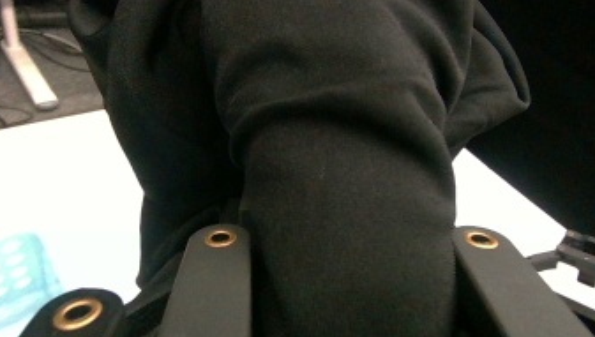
Looking at this photo, what's the depth of the surface at (180, 78) in centimeters?
Answer:
9.5 cm.
Work out how far the surface at (87, 186) is from the camera's viewpoint. In centimeters, please.
Answer:
39.7 cm.
Does the photo show a white table?
Answer:
Yes.
